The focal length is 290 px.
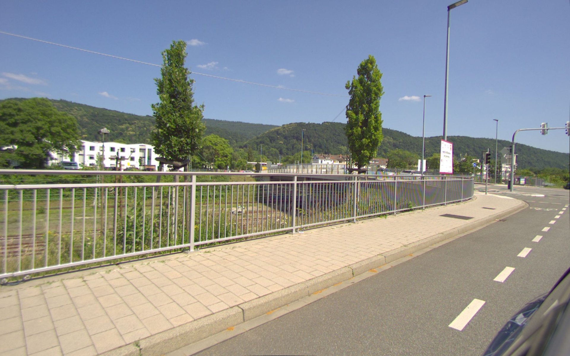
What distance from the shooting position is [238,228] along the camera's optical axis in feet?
141

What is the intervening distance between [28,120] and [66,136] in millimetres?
6996

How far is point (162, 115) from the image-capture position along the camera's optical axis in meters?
5.67

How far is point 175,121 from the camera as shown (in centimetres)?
587

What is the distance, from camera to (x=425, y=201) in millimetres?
11618

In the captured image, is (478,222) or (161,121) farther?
(478,222)

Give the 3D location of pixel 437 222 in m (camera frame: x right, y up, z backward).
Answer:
(4.43, -1.32, -8.37)

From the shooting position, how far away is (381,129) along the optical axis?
1057cm

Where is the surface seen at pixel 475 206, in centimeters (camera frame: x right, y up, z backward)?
(839, -134, -1274)

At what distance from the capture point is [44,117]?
208ft

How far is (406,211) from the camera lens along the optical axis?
10685 millimetres

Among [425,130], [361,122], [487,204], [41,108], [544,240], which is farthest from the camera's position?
[41,108]

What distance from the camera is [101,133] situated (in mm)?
20226

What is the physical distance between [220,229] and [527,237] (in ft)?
124

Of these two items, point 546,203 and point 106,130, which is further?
point 106,130

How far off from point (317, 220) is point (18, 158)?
7391 centimetres

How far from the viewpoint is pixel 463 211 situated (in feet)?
36.0

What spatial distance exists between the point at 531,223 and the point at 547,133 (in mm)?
23800

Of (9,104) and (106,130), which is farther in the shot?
(9,104)

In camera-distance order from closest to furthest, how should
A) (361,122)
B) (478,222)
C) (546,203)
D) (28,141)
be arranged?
(478,222) → (361,122) → (546,203) → (28,141)

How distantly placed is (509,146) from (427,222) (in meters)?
22.9

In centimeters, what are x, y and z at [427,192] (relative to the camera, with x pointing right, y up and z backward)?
(585, -71, -1178)

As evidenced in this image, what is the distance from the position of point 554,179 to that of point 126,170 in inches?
2925
